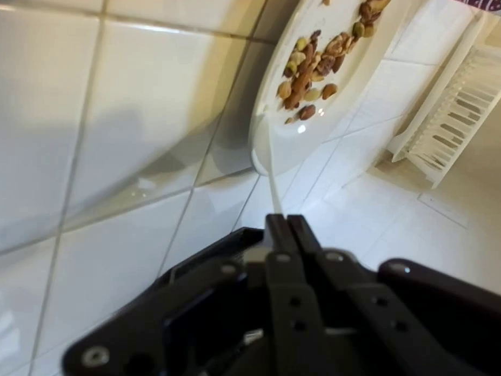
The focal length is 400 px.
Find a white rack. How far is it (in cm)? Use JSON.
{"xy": [484, 66], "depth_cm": 90.9}
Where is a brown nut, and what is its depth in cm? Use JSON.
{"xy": [330, 88], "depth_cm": 35.5}
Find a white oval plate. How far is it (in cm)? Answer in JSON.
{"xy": [299, 137], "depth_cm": 36.9}
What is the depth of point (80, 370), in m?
0.081
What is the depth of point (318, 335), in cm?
8.5
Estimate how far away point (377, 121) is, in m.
0.694
